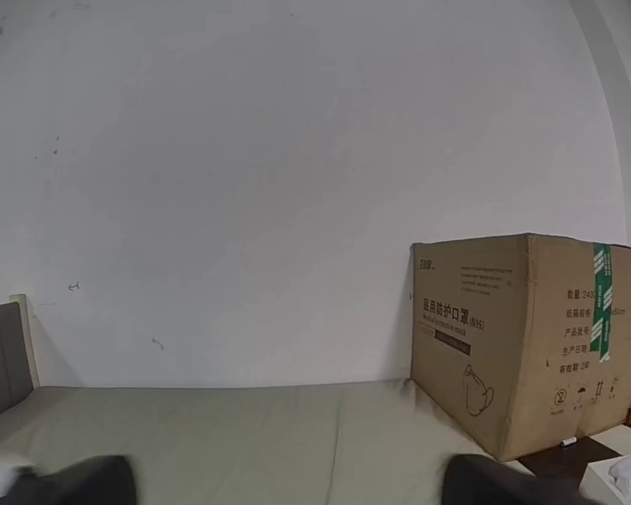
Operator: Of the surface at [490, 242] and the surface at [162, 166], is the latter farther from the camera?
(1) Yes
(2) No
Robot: 1
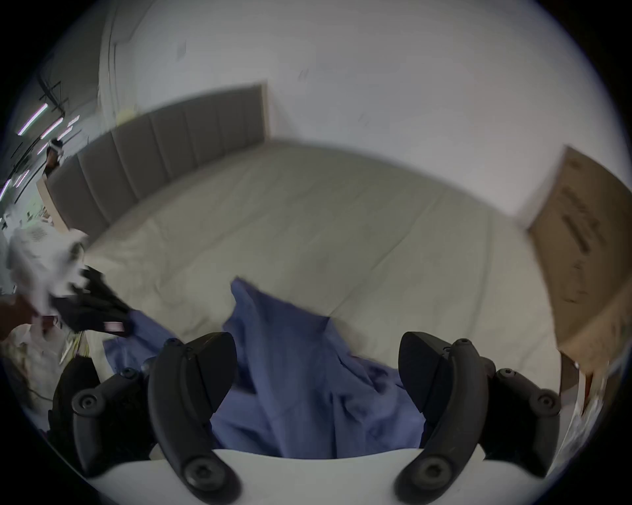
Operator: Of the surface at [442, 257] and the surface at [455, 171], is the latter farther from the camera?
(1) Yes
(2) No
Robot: 1
